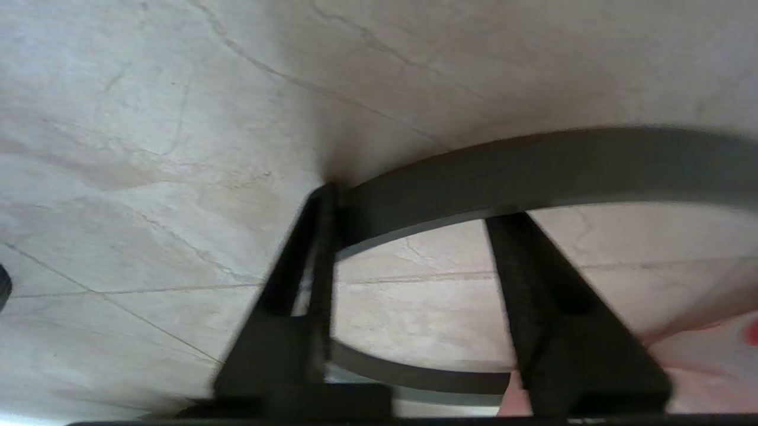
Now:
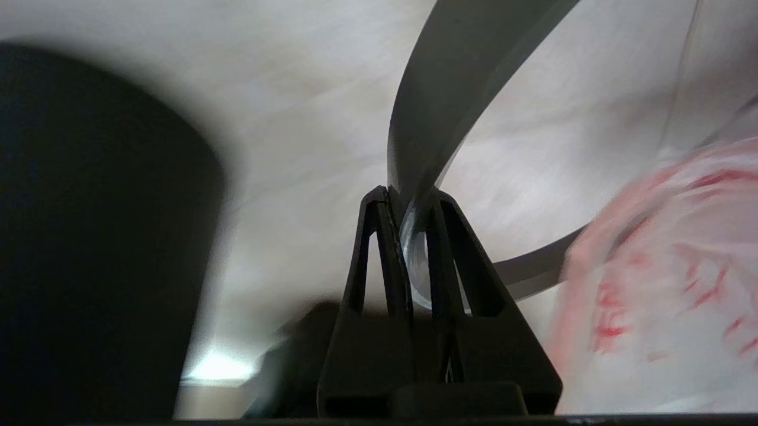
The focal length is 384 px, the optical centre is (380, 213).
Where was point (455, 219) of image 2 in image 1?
on the gripper
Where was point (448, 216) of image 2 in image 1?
on the gripper
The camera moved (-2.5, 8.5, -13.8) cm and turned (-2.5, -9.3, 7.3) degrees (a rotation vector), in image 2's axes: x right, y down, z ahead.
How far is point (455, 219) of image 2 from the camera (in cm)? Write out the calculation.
In image 1: it moves with the camera, so can't triangulate
Depth ≈ 11.2 cm
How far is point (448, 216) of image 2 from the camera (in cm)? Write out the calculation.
In image 1: it moves with the camera, so can't triangulate
Depth ≈ 11.4 cm
